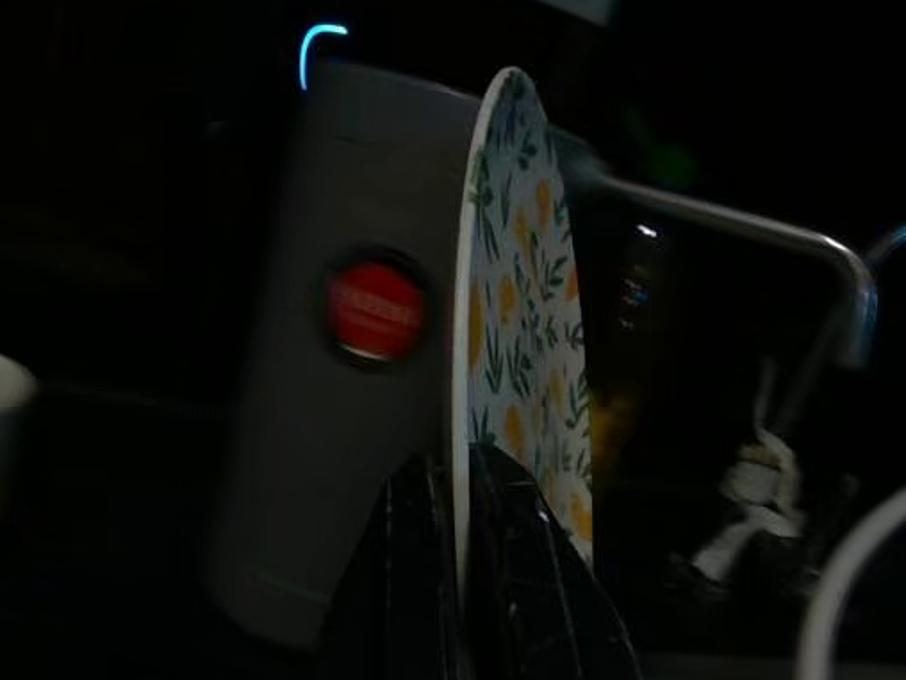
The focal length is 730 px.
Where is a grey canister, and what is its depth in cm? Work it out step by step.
Pixel: (341, 345)
Edges: (289, 645), (413, 79)
Span in the image = √((413 − 289)² + (645 − 79)²) = 579 px
Real span ≈ 22.9 cm
Depth = focal length × real span / span in the image = 730 × 22.9 / 579 = 28.9 cm
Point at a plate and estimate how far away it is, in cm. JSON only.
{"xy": [527, 307], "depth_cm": 19.2}
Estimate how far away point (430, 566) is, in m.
0.079
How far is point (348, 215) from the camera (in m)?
0.258
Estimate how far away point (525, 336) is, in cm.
19.1
